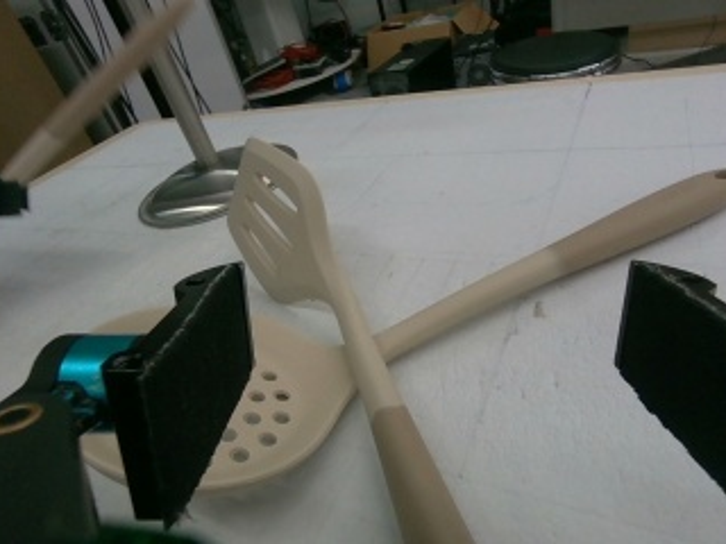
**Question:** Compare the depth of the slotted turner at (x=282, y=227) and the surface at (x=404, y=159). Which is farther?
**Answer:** Looks like the surface at (x=404, y=159).

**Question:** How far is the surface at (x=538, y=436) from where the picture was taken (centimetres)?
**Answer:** Close to 17.5 centimetres.

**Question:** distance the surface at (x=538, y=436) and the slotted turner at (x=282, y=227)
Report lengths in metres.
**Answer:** That's roughly 0.162 metres.

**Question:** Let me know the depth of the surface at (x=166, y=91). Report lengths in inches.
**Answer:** Somewhere near 15.8 inches.

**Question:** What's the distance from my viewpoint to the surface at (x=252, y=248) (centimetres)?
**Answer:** 28.9 centimetres, roughly.

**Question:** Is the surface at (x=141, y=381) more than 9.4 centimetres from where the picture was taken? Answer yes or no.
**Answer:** No.

